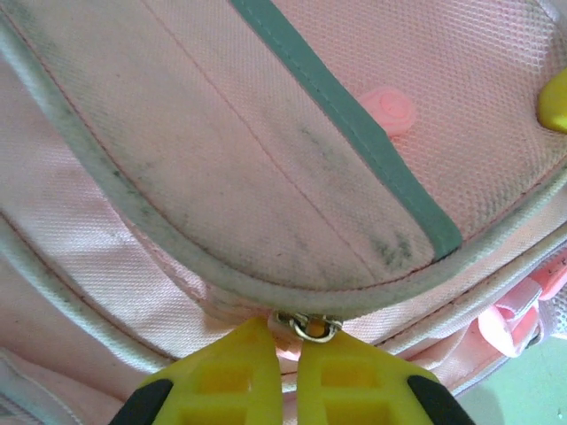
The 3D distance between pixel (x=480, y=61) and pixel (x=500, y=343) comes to 0.119 meters.
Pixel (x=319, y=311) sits 0.079 meters from the camera.
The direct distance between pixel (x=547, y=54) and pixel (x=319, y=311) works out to 0.111 meters.
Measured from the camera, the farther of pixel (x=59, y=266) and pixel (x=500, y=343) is pixel (x=500, y=343).
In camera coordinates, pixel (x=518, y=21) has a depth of 0.113 meters.
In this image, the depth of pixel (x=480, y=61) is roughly 0.110 meters.
